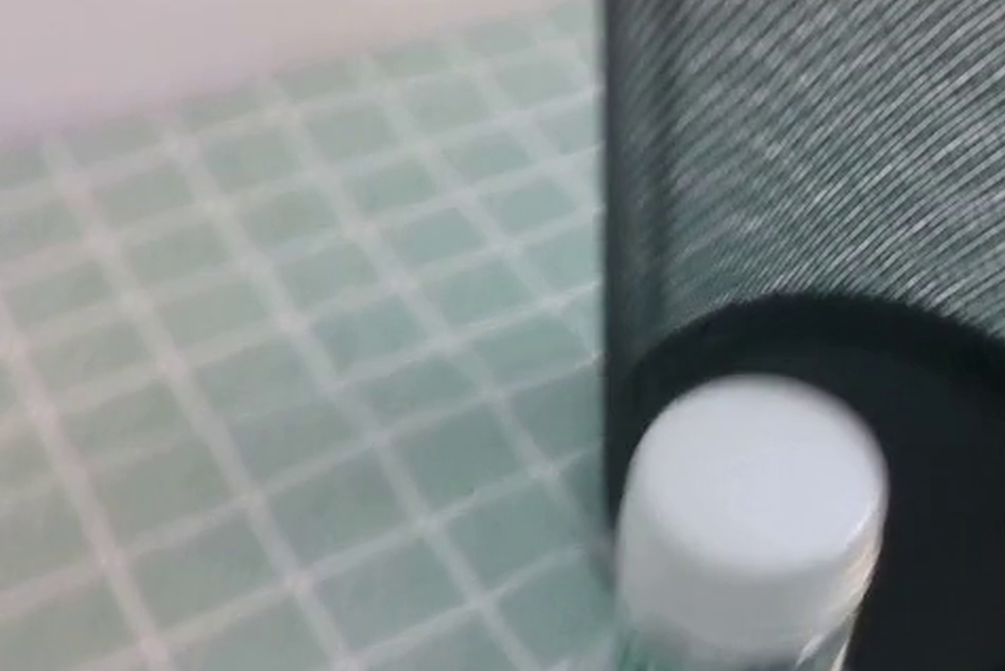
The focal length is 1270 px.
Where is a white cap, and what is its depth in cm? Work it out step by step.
Position in the image: (754, 500)
Endpoints: (628, 473), (877, 556)
Size in the image = √((877 − 628)² + (556 − 473)²) = 262 px
True size ≈ 4.1 cm
Depth = focal length × true size / size in the image = 1270 × 4.1 / 262 = 19.9 cm
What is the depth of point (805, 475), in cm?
20.1
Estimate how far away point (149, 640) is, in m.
0.410
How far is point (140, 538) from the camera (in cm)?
43.6
